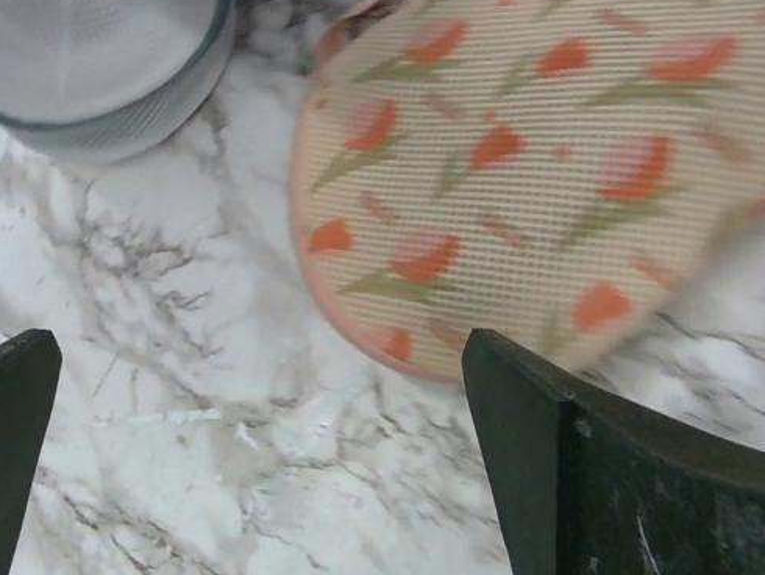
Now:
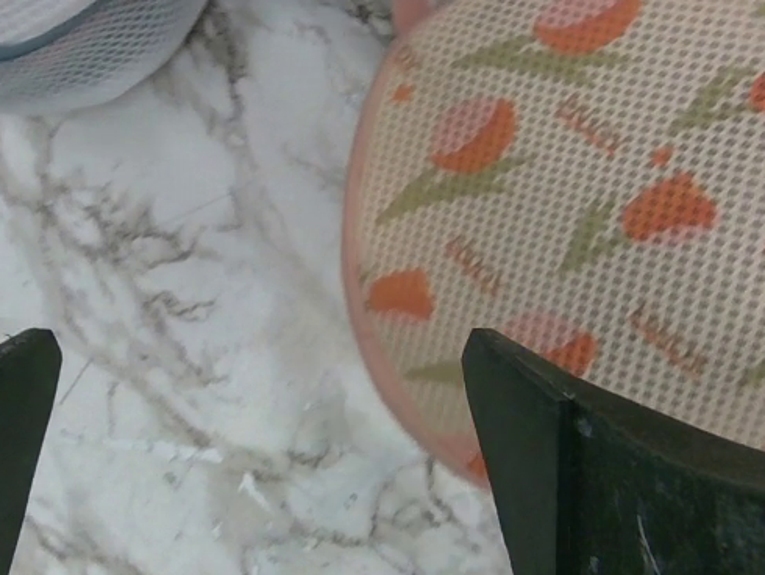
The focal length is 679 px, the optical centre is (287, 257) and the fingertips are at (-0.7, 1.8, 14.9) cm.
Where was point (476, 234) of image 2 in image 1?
[375, 188]
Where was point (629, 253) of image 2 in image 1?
[477, 179]
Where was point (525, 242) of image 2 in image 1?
[408, 187]
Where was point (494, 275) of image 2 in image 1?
[391, 212]
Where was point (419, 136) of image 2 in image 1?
[334, 131]
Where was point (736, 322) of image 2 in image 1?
[548, 209]
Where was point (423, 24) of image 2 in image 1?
[333, 59]
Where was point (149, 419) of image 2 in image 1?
[163, 394]
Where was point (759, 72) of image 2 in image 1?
[541, 54]
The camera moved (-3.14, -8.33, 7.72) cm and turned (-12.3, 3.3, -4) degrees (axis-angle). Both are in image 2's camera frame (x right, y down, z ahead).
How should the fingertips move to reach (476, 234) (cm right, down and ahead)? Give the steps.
Same point in image 1: (375, 188)
Lens distortion: small
Without the rotation = (375, 188) rotated by (12.3, -3.3, 4) degrees = (348, 41)
Parallax in y = 41 - 234 = -193 px
Pixels from centre = 41 - 257 = -216 px
Depth = (focal length * move down - pixels from centre * move ahead) / parallax = (679 * (-8.33) - (-216) * 7.72) / (-193) = (-5656.07 - (-1667.52)) / (-193) = -3988.55 / (-193) = 20.7 cm
Right of the camera = (x - centre x) * depth / focal length = (476 - 287) * 20.7 / 679 = 5.8 cm
Down from the camera = (y - centre y) * depth / focal length = (234 - 257) * 20.7 / 679 = -0.7 cm
Offset = (right, down, depth) - fingertips = (5.8, -0.7, 20.7) - (-0.7, 1.8, 14.9) = (6.5, -2.5, 5.8) cm
Between the fingers? no
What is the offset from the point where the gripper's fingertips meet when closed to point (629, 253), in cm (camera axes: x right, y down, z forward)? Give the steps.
Same point in image 1: (477, 179)
Lens distortion: small
Without the rotation = (477, 179) rotated by (12.3, -3.3, 4) degrees = (454, 40)
Parallax in y = 40 - 253 = -213 px
Pixels from centre = 40 - 257 = -217 px
Depth = (focal length * move down - pixels from centre * move ahead) / parallax = (679 * (-8.33) - (-217) * 7.72) / (-213) = (-5656.07 - (-1675.24)) / (-213) = -3980.83 / (-213) = 18.7 cm
Right of the camera = (x - centre x) * depth / focal length = (629 - 287) * 18.7 / 679 = 9.4 cm
Down from the camera = (y - centre y) * depth / focal length = (253 - 257) * 18.7 / 679 = -0.1 cm
Offset = (right, down, depth) - fingertips = (9.4, -0.1, 18.7) - (-0.7, 1.8, 14.9) = (10.1, -1.9, 3.8) cm
Between the fingers? no
